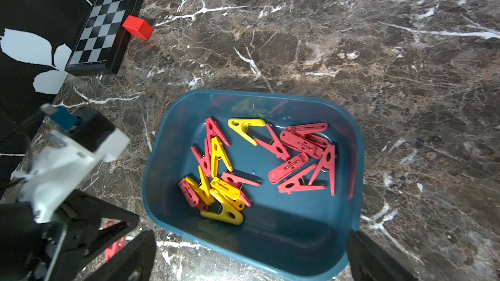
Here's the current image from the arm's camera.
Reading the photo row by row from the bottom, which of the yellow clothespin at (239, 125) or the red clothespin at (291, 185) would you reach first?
the red clothespin
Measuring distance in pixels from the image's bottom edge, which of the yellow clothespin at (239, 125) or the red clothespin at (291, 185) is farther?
the yellow clothespin
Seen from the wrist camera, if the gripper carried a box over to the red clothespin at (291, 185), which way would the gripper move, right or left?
right
